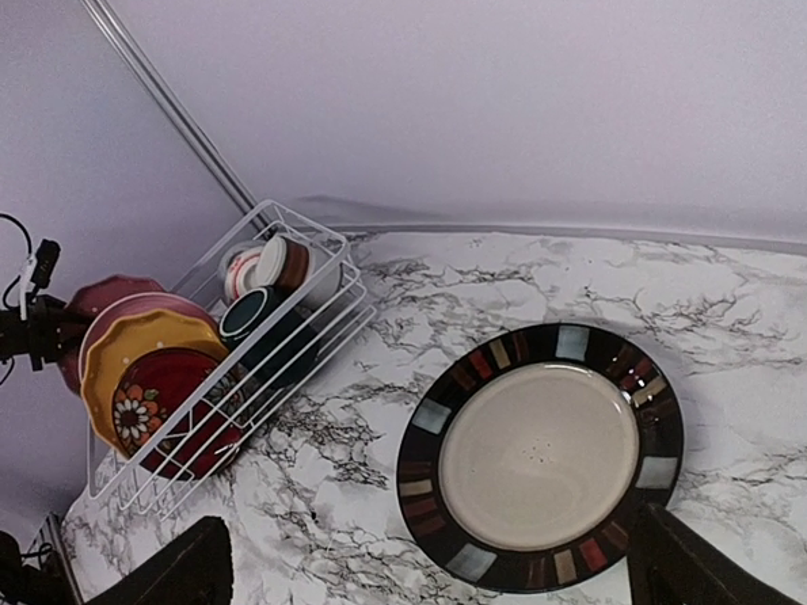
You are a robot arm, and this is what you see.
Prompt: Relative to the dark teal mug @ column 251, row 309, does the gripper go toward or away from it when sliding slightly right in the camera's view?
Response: away from

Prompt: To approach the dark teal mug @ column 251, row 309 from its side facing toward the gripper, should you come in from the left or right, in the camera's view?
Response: right

